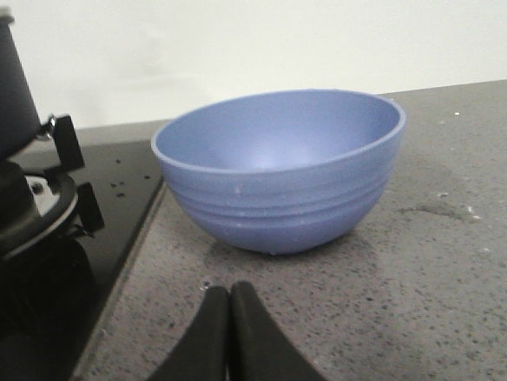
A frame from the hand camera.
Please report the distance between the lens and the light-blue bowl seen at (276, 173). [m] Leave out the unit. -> 0.194
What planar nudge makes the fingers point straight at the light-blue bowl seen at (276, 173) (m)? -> right: 0.021, then up: 0.014
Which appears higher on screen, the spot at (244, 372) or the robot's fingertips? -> the robot's fingertips
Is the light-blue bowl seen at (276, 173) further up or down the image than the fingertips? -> up
